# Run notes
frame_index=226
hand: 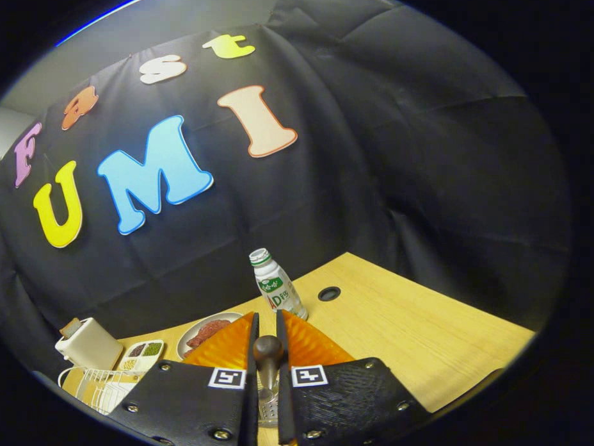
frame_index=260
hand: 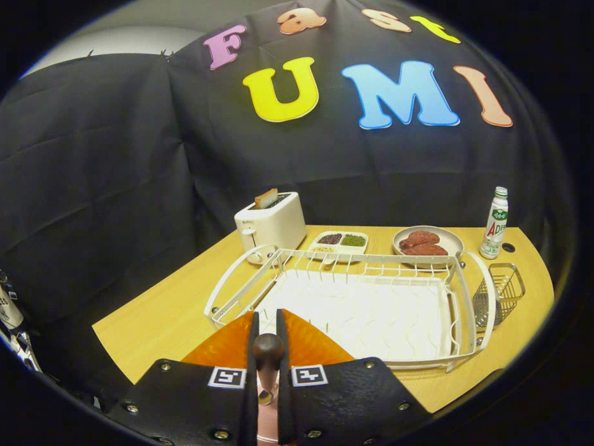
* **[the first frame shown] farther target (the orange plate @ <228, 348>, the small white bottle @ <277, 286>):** the small white bottle
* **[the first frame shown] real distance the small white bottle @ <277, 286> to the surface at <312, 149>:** 48.8 cm
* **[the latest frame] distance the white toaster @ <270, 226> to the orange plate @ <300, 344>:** 42.2 cm
